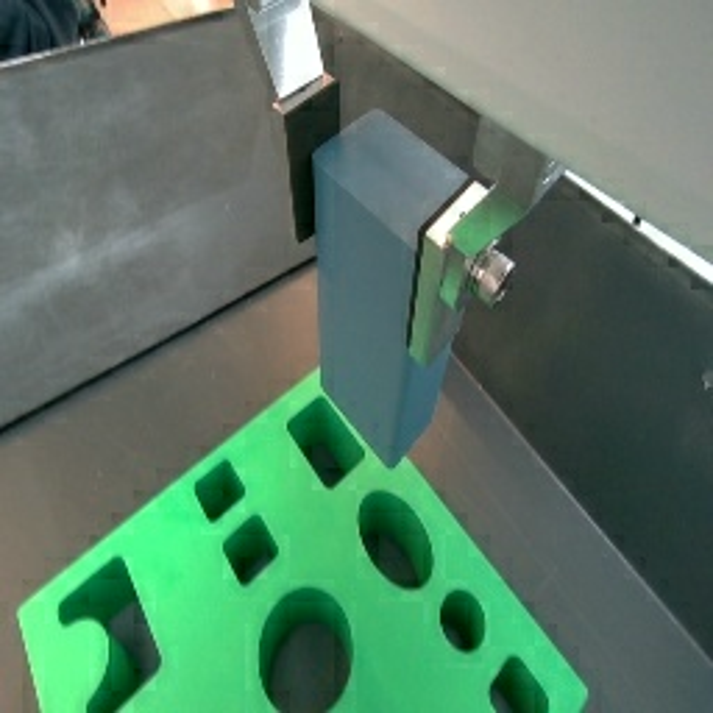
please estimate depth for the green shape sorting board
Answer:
Somewhere near 249 mm.
